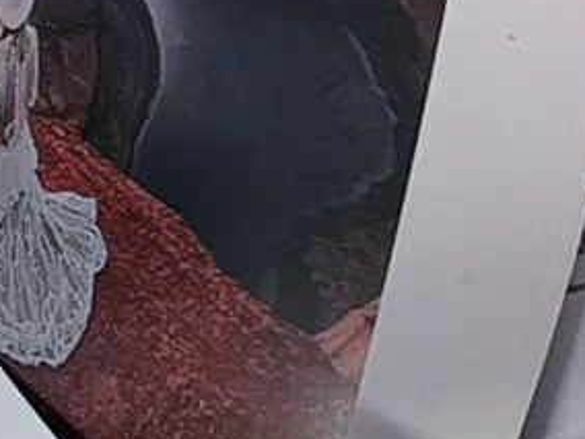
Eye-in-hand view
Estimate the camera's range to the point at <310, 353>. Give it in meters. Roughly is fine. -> 0.12 meters
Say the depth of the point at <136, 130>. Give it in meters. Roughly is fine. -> 0.15 meters
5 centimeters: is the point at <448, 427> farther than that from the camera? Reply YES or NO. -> YES
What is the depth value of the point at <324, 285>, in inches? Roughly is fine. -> 5 inches
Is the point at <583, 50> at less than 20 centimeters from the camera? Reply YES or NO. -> YES
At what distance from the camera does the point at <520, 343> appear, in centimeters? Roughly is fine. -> 9 centimeters
